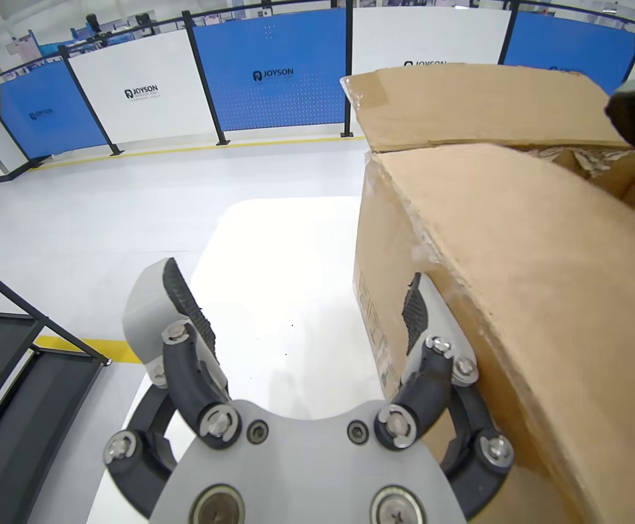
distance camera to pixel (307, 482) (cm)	5.1
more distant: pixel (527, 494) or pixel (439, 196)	pixel (439, 196)
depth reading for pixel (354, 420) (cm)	6.1
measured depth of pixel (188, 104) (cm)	248.9
